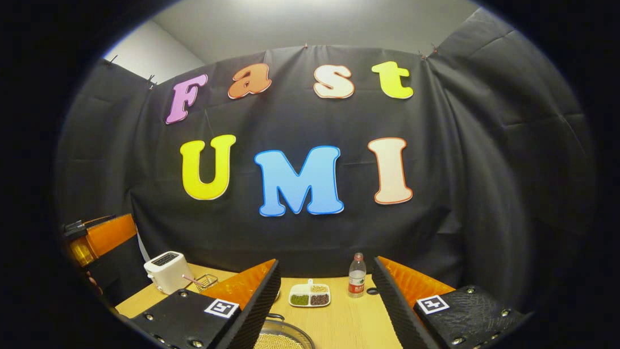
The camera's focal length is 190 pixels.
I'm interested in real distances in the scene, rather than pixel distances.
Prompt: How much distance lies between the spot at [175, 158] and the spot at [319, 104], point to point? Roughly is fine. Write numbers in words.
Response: seven hundred forty-seven millimetres

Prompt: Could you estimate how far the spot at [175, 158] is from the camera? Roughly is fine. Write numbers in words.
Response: seven hundred twenty-five millimetres

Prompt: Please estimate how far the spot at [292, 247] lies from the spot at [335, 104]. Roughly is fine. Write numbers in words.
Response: seven hundred ten millimetres

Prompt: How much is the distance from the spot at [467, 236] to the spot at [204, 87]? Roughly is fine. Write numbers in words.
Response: one thousand four hundred eighty-three millimetres

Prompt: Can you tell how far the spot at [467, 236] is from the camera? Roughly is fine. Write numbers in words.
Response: five hundred two millimetres

